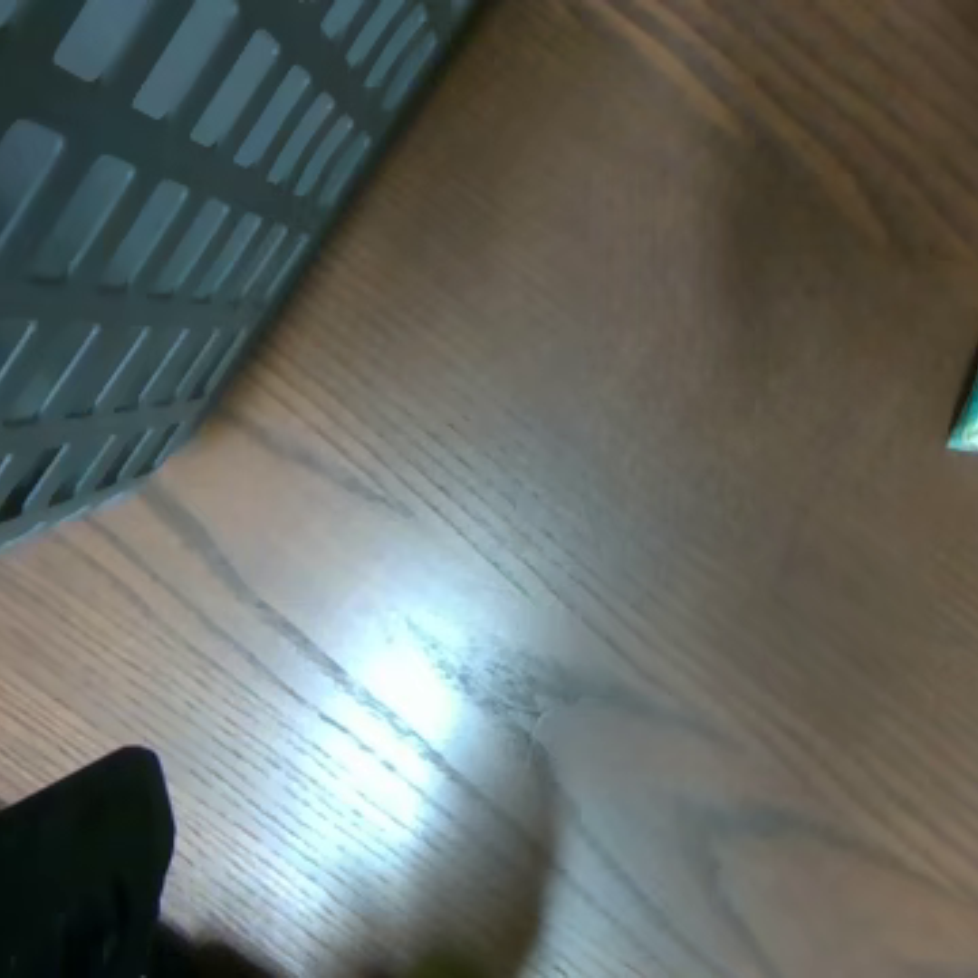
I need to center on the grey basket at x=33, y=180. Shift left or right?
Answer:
It's left for the grey basket at x=33, y=180.
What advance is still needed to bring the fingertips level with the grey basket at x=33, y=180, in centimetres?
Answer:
Close to 9.0 centimetres.
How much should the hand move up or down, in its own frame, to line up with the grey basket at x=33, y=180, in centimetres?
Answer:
Move the gripper 5.4 centimetres up.
